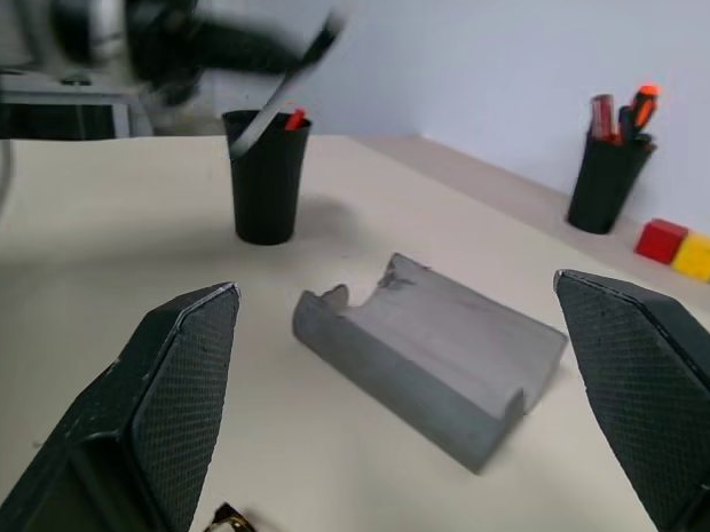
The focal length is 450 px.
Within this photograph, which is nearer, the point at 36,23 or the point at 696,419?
the point at 696,419

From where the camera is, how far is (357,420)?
26.2cm

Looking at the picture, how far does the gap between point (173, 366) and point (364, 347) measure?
0.699ft

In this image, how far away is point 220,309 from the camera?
88 mm

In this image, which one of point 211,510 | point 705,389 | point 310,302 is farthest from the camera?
point 310,302

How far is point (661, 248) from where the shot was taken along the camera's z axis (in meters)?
0.531

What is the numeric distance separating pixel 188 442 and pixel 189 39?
0.237 metres

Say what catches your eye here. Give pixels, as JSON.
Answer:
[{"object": "cup", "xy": [265, 176]}]

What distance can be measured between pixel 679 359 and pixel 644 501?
2.5cm

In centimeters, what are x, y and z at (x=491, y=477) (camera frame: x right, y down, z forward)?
(7.2, 11.1, 23.7)

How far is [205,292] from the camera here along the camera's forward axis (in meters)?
0.087

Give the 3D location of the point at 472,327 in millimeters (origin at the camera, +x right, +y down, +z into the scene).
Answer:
(86, 45, 332)

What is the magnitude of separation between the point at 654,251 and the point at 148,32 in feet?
1.845

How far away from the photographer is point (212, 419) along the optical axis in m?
0.083

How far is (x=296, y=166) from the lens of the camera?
0.414 metres

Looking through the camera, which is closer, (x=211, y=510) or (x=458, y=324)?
(x=211, y=510)

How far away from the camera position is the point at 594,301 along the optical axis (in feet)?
0.280

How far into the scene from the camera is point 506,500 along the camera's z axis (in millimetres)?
226
